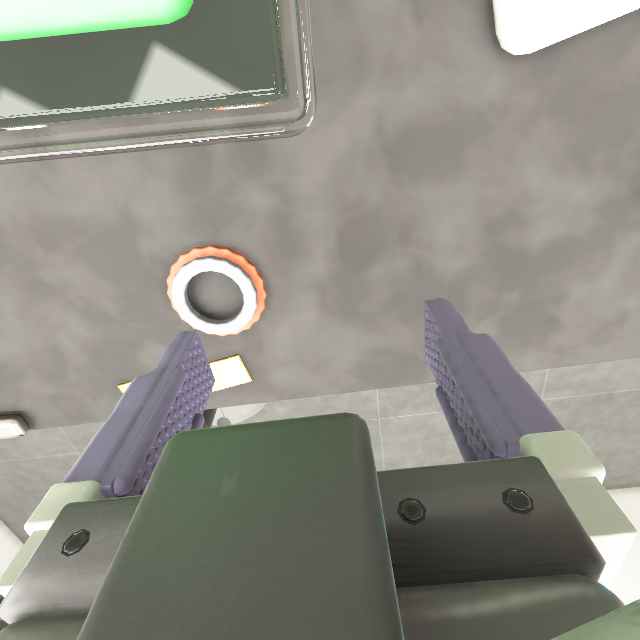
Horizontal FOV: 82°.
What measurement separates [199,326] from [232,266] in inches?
2.25

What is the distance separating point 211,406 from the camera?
0.335 m

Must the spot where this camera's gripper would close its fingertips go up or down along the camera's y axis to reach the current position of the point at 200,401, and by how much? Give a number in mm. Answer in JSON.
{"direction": "down", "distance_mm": 23}

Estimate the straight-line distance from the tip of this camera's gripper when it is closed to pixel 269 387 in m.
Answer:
0.179

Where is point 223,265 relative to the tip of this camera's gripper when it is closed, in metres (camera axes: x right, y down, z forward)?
(-0.064, -0.048, 0.096)

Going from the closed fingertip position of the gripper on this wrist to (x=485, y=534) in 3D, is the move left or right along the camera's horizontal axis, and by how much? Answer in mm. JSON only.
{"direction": "right", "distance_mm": 29}

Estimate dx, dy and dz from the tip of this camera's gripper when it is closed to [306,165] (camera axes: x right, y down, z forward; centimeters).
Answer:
(-0.6, -10.9, 7.7)

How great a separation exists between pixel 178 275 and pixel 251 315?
5.8 cm

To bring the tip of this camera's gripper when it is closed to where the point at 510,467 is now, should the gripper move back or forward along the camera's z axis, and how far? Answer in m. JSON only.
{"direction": "back", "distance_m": 0.091}

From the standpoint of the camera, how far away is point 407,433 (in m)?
1.417

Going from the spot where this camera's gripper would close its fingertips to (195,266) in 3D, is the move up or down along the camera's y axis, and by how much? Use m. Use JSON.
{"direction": "up", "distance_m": 0.047}

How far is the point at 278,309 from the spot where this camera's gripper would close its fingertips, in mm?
132

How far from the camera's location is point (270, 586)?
0.036m

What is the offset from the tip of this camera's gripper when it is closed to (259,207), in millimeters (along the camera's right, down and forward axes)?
(-38, -86, 89)

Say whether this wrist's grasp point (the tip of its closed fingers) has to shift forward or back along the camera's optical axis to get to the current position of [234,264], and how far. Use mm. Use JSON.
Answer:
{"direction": "forward", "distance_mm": 99}

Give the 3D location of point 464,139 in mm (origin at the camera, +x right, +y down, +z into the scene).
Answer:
(91, -113, 228)

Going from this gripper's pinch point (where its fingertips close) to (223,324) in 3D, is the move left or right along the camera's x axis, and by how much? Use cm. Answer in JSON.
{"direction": "left", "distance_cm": 7.1}

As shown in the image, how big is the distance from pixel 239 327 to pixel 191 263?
0.059 m

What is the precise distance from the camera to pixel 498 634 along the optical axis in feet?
0.152

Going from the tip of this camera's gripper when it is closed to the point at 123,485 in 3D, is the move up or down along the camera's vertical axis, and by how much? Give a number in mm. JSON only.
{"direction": "down", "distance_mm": 32}
